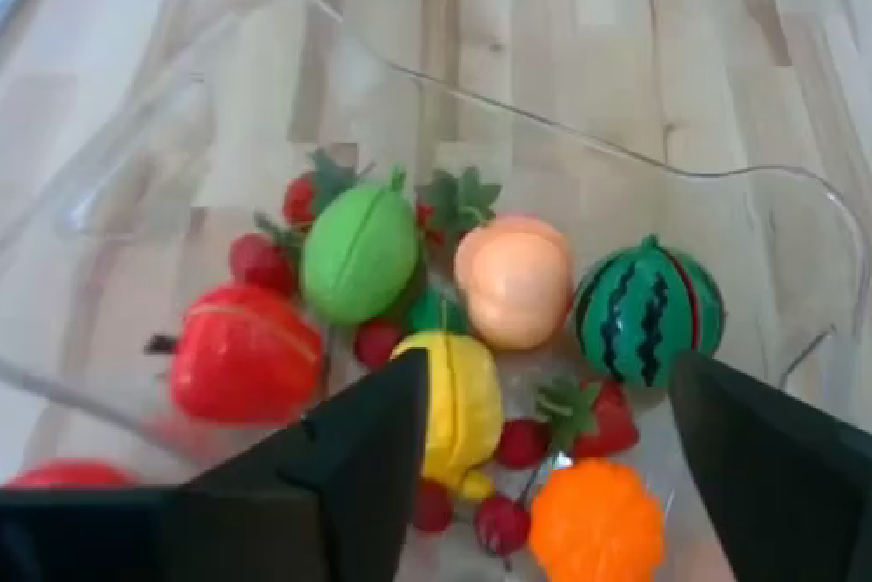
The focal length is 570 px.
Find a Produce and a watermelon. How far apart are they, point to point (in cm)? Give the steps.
Produce: pixel (594, 541), depth ≈ 20.2 cm
Watermelon: pixel (648, 304), depth ≈ 22.1 cm
Offset in the image plane ≈ 8.8 cm
Depth offset = 22.1 - 20.2 = 1.9 cm
Total distance = √(offset in the image plane² + depth offset²) = √(8.8² + 1.9²) = 9.0 cm
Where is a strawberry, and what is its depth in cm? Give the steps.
Pixel: (524, 436)
Opposite edges: (522, 419), (522, 469)
Size in pixels = 469 - 419 = 50 px
Real size ≈ 2.1 cm
Depth = focal length × real size / size in pixels = 570 × 2.1 / 50 = 23.9 cm
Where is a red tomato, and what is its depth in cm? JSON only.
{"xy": [68, 471], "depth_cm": 21.4}
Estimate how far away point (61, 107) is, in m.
0.333
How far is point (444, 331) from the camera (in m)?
0.240
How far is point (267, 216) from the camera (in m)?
0.304
